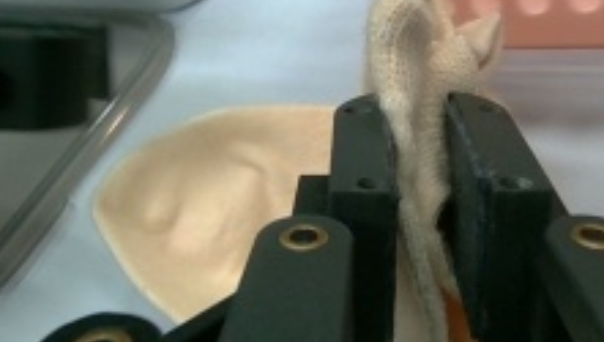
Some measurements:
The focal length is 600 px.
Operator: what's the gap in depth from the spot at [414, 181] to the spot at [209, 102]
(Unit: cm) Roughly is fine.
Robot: 15
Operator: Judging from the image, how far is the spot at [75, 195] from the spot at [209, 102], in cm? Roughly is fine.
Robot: 6
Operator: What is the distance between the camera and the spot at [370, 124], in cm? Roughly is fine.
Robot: 9
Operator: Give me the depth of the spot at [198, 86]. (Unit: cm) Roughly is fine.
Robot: 25
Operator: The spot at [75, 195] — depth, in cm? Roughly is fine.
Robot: 24
